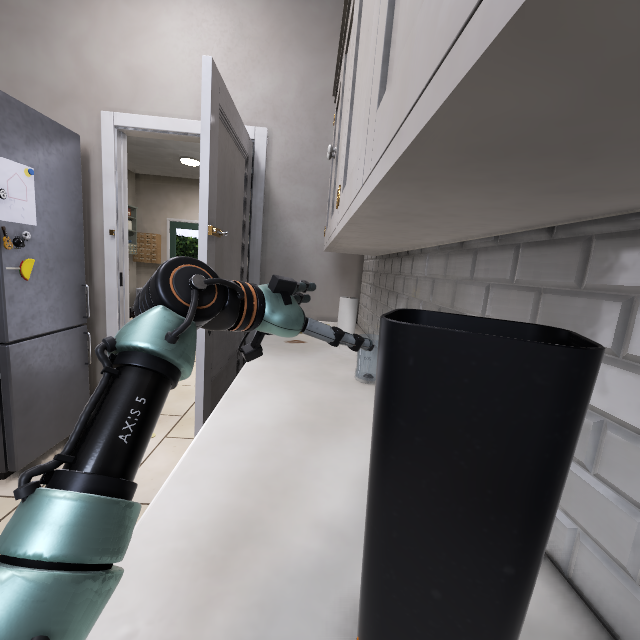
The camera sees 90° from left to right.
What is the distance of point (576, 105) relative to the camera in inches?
6.58

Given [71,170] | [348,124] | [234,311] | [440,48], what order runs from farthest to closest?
[71,170], [348,124], [234,311], [440,48]

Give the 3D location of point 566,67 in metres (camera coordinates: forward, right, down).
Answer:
(0.139, 0.108, -0.111)

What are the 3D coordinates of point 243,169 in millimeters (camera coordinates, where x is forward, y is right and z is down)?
(2008, -484, -953)

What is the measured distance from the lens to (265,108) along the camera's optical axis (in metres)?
2.123

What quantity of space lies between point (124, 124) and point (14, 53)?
0.782 meters

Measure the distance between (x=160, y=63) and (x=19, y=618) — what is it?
2.776m

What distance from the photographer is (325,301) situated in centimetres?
234.9

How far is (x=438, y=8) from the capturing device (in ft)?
0.638

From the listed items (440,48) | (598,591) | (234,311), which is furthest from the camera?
(598,591)

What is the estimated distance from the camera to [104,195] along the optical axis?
216.8 centimetres

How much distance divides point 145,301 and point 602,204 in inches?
19.44

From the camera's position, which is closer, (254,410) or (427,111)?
(427,111)

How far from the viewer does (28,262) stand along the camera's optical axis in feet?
5.557

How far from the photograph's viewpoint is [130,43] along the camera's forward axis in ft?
6.689

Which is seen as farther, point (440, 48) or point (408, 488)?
point (408, 488)

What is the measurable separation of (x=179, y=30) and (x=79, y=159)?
1046 mm

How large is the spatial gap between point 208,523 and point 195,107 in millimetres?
2463

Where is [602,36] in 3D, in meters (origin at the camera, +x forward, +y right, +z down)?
(0.120, 0.107, -0.108)

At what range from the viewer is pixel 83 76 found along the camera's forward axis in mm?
2062

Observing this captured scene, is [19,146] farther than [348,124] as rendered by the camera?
Yes

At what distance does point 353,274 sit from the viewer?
7.617 ft

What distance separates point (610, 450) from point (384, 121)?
1.529ft
